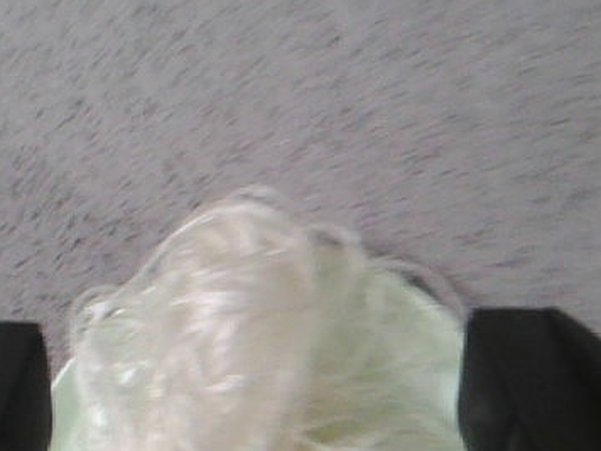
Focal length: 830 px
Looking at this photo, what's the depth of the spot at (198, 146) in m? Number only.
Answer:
0.380
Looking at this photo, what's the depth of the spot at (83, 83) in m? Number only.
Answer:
0.417
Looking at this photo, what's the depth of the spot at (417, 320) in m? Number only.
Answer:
0.294
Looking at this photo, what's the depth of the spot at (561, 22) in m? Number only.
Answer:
0.360
